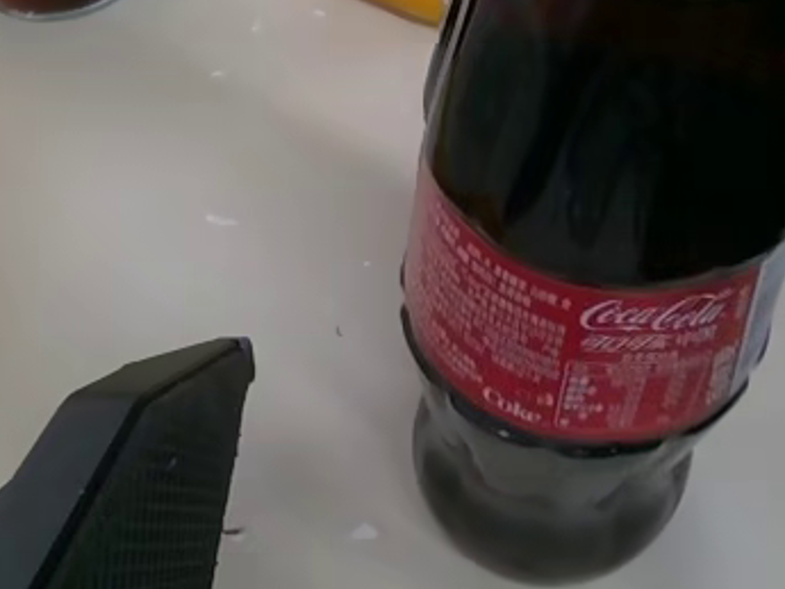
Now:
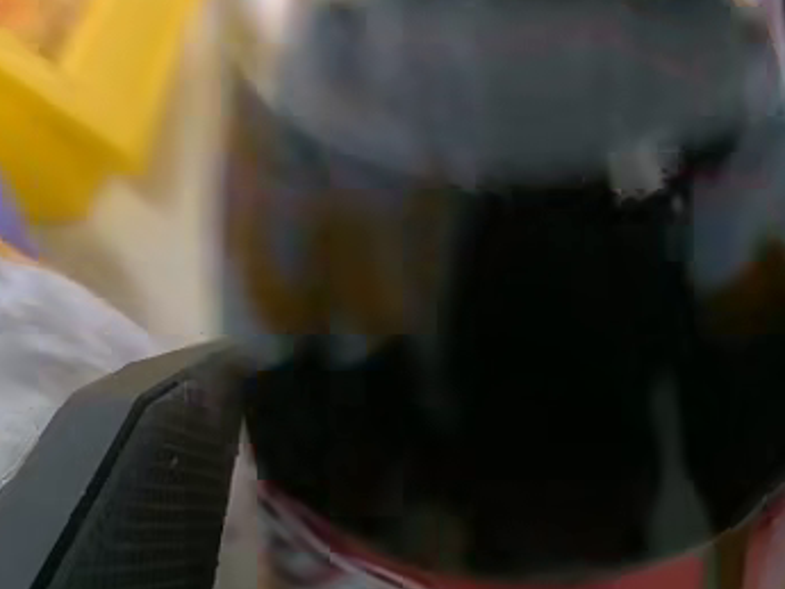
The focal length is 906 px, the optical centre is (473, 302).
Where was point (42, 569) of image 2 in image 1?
on the gripper
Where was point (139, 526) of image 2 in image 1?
on the gripper
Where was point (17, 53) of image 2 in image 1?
out of view
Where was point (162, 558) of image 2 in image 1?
on the gripper
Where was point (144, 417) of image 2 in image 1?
on the gripper
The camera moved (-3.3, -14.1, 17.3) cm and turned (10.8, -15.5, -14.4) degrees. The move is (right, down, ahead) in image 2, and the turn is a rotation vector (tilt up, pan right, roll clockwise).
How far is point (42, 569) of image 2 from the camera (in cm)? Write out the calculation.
In image 1: it moves with the camera, so can't triangulate
Depth by eye ≈ 6.0 cm
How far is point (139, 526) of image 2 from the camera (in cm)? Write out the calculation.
In image 1: it moves with the camera, so can't triangulate
Depth by eye ≈ 7.2 cm
